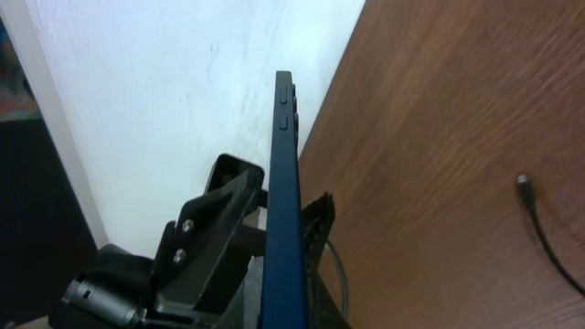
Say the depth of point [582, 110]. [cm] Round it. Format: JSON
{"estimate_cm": 23}
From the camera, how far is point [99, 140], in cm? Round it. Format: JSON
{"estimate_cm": 39}
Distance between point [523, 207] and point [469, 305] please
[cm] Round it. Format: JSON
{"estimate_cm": 14}
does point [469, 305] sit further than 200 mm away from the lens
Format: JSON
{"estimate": true}
